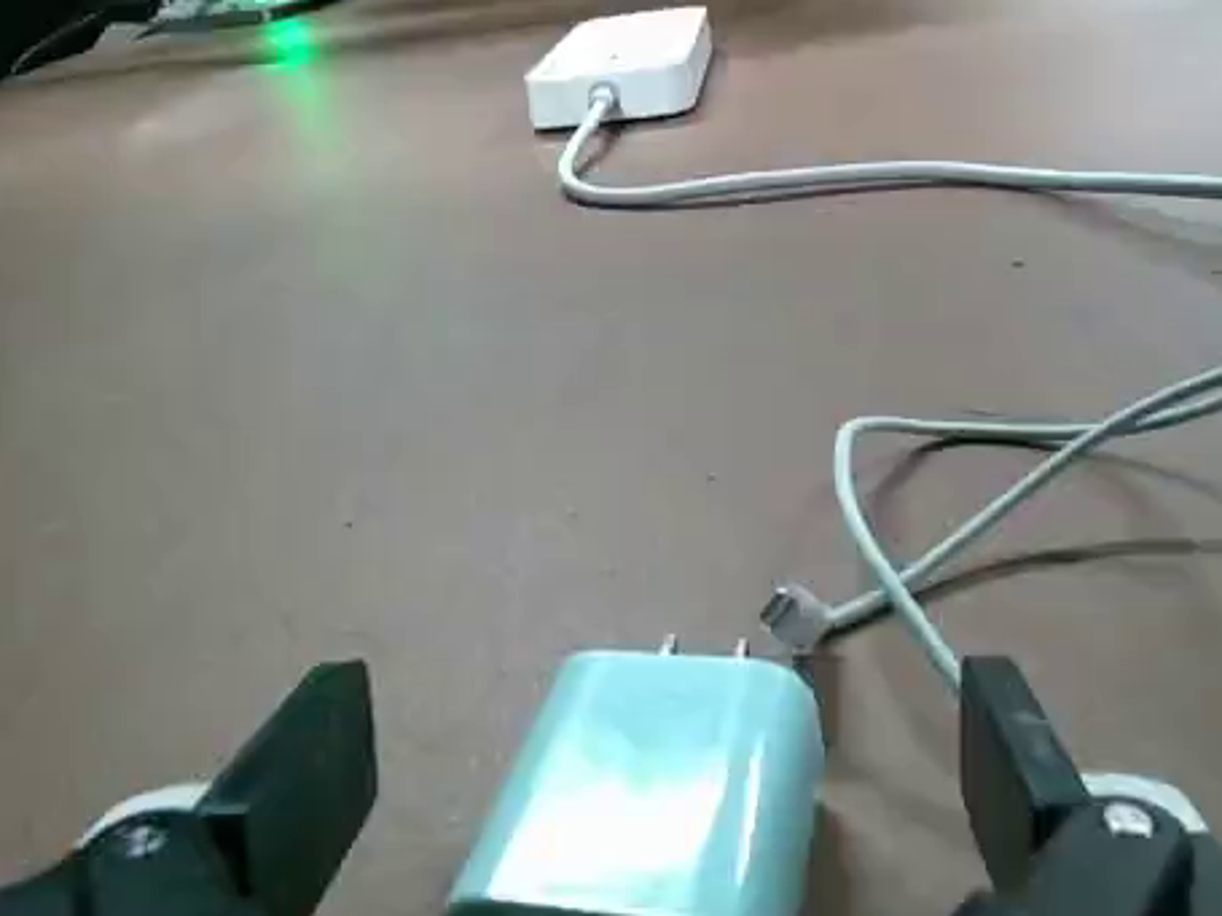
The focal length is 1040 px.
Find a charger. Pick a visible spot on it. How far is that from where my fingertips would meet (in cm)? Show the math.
Where the fingertips would meet: at (674, 670), depth ≈ 15.6 cm
Charger: at (651, 799), depth ≈ 13.6 cm
Forward = object depth − fingertip depth = 13.6 − 15.6 = -2.0 cm
Right of the fingertips ≈ -0.2 cm
Down from the fingertips ≈ 1.0 cm
Straight-line distance = √(forward² + right² + down²) = √((-2.0)² + (-0.2)² + 1.0²) = 2.2 cm
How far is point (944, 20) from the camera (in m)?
0.68
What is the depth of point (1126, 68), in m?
0.51
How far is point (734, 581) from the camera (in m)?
0.21
